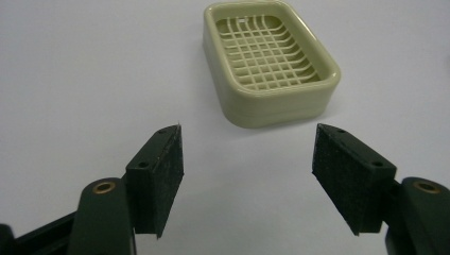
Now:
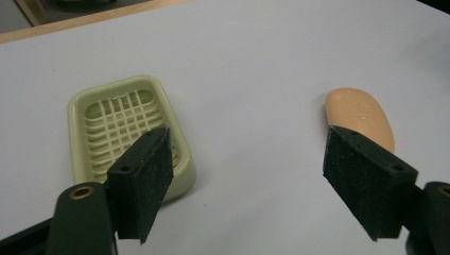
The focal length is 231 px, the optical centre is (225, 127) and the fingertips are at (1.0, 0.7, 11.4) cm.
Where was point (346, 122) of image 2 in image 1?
out of view
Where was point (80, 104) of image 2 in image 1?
[214, 17]
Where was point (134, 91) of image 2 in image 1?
[261, 15]
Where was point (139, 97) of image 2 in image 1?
[265, 22]
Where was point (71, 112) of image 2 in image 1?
[210, 22]
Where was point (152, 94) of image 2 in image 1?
[279, 20]
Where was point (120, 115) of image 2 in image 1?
[249, 35]
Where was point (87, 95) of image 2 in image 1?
[219, 8]
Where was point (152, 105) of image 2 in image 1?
[280, 31]
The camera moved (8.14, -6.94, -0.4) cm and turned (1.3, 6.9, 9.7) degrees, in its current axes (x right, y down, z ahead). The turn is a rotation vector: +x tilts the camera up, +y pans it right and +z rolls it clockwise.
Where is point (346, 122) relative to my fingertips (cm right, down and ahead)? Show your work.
Same point in image 1: out of view, so can't triangulate
Depth by eye ≈ 21.4 cm
Right of the camera = (x - centre x) · depth / focal length = (346 - 225) · 21.4 / 231 = 11.2 cm
Down from the camera = (y - centre y) · depth / focal length = (122 - 127) · 21.4 / 231 = -0.5 cm
From the fingertips = (right, down, depth) - fingertips = (11.2, -0.5, 21.4) - (1.0, 0.7, 11.4) = (10.2, -1.2, 10.0) cm
Between the fingers? no
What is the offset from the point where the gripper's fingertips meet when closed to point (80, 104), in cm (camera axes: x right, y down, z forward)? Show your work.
Same point in image 1: (214, 17)
Lens distortion: small
Without the rotation = (214, 17) rotated by (-1.3, -6.9, -9.7) degrees = (168, 27)
Parallax in x = 168 - 80 = 88 px
Pixels from centre = 168 - 225 = -57 px
Depth = (focal length · move right - pixels from centre · move ahead) / parallax = (231 · 8.14 - (-57) · (-0.4)) / 88 = (1880.34 - 22.8) / 88 = 1857.54 / 88 = 21.1 cm
Right of the camera ≈ -13.4 cm
Down from the camera ≈ -2.1 cm
From the fingertips = (right, down, depth) - fingertips = (-13.4, -2.1, 21.1) - (1.0, 0.7, 11.4) = (-14.4, -2.8, 9.7) cm
Between the fingers? no
